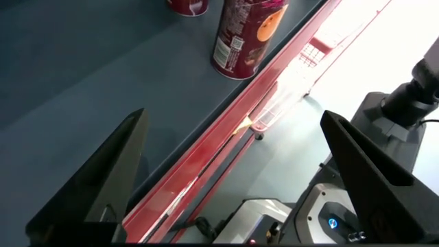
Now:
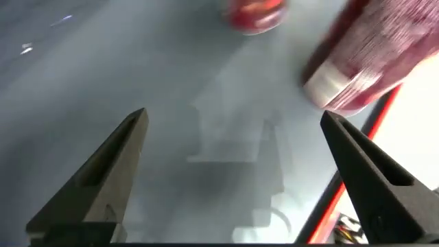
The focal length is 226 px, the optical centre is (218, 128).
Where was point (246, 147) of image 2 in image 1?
[169, 76]
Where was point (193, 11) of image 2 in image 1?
out of view
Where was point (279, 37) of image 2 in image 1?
[202, 20]
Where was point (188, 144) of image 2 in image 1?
[127, 71]
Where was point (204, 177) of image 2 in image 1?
[136, 90]
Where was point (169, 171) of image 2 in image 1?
[110, 85]
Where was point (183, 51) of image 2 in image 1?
[132, 18]
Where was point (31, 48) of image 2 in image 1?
out of view
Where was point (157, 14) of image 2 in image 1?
out of view
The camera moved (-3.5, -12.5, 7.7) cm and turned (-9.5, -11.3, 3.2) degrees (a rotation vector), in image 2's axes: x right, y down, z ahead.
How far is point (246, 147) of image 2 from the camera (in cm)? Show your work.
Same point in image 1: (169, 76)
Lens distortion: small
Corrected for the turn = (169, 76) rotated by (9.5, 11.3, -3.2) degrees = (209, 38)
Disparity in y = 38 - 147 = -109 px
Pixels from centre = 38 - 128 = -90 px
Depth = (focal length * move down - pixels from centre * move ahead) / disparity = (226 * (-12.5) - (-90) * 7.7) / (-109) = (-2825 - (-693)) / (-109) = -2132 / (-109) = 19.6 cm
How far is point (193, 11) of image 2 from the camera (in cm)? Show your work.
Same point in image 1: out of view, so can't triangulate
Depth by eye ~ 25.0 cm
